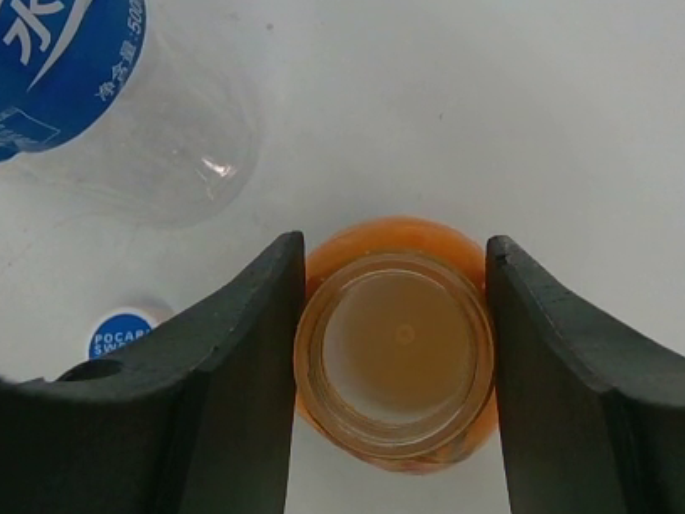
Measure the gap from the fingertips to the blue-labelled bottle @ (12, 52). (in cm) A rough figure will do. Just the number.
9

